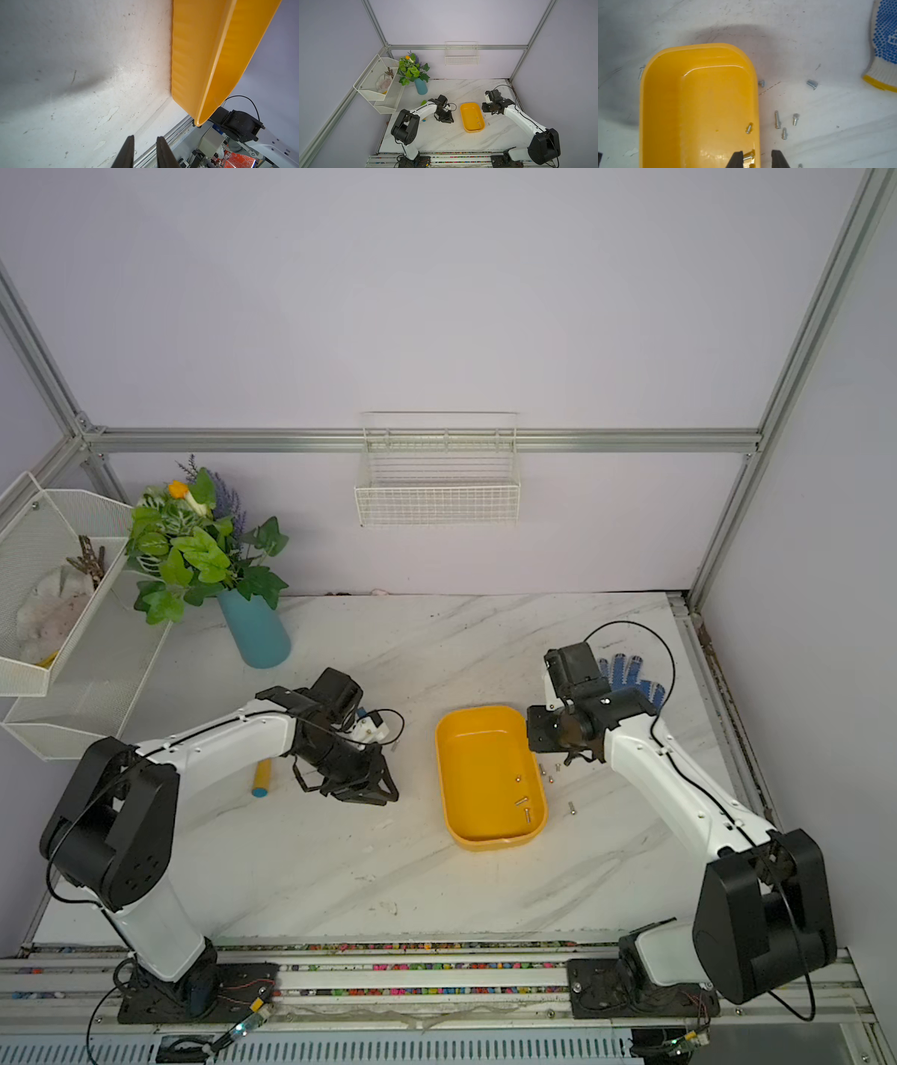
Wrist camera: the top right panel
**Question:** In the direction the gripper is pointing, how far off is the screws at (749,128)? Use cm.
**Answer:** 10.5 cm

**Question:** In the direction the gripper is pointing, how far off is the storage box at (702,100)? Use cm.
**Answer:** 13.9 cm

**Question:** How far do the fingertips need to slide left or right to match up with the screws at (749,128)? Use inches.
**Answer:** left 0.5 in

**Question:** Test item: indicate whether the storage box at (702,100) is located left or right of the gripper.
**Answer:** left

